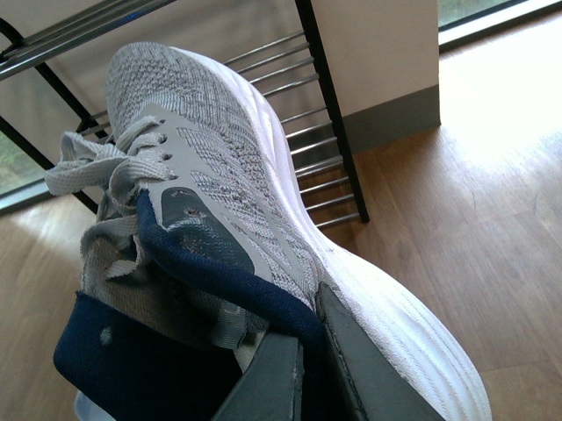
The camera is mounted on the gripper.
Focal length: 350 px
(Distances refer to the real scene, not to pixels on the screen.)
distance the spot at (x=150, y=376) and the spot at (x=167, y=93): The distance of the spot at (x=150, y=376) from the spot at (x=167, y=93) is about 12.8 cm.
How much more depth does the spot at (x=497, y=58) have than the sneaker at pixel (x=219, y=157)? From the camera, the spot at (x=497, y=58) is more distant than the sneaker at pixel (x=219, y=157) by 81.7 cm.
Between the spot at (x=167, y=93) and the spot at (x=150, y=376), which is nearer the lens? Checking the spot at (x=150, y=376) against the spot at (x=167, y=93), the one with less depth is the spot at (x=150, y=376).
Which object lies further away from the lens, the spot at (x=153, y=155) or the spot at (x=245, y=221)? Looking at the spot at (x=153, y=155) and the spot at (x=245, y=221), the one further back is the spot at (x=153, y=155).
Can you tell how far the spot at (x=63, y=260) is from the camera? The spot at (x=63, y=260) sits 101.7 cm from the camera.
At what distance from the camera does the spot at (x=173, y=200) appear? The z-distance from the camera to the spot at (x=173, y=200) is 10.5 cm.
